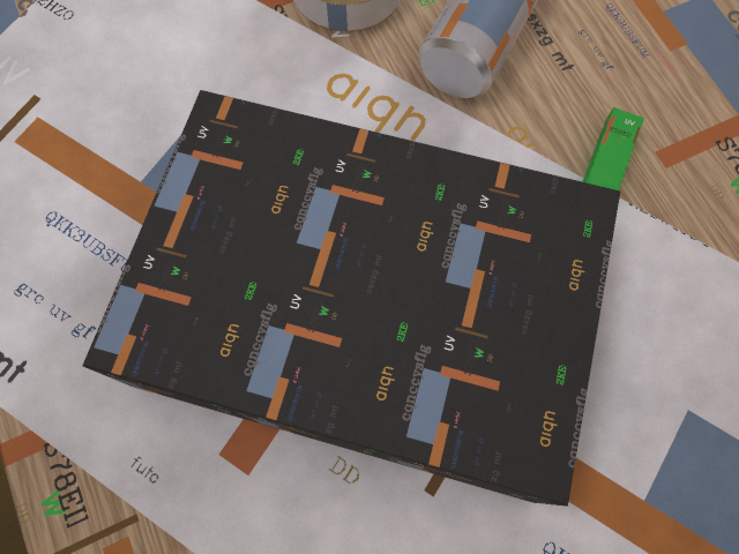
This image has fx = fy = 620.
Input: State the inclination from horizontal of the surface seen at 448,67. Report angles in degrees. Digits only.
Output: 90
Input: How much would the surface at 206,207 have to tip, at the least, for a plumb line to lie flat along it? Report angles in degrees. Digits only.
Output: 90
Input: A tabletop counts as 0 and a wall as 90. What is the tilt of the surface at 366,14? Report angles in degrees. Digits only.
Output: 90
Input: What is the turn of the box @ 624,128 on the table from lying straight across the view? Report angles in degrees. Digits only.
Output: 66
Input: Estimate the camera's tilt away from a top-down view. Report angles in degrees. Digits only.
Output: 19
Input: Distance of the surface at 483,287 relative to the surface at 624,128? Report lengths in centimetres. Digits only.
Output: 17
